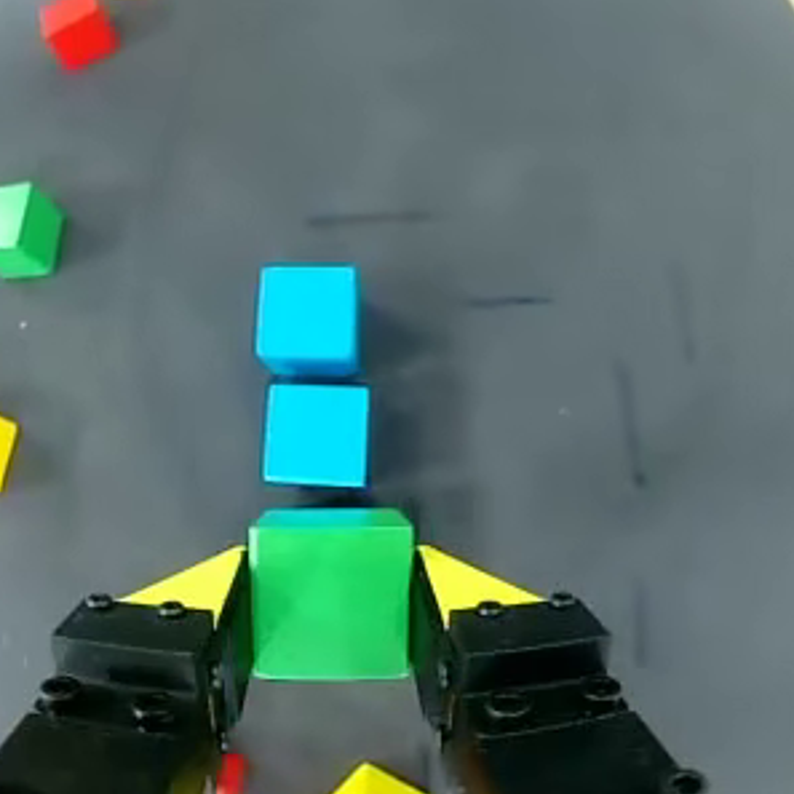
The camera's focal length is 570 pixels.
**Question:** Looking at the gripper camera image, is the blue cube at (319, 423) narrower than 5 cm?
(A) Yes (B) No
**Answer:** A

**Question:** How should the green cube at (17, 220) be displaced, using the camera's left/right, up/down and forward/back directions, so that it sits where the blue cube at (319, 423) is?
(A) 12 cm right, 7 cm down and 2 cm back (B) 12 cm right, 7 cm up and 2 cm back (C) 12 cm left, 7 cm down and 2 cm back (D) 12 cm left, 7 cm up and 2 cm back
**Answer:** A

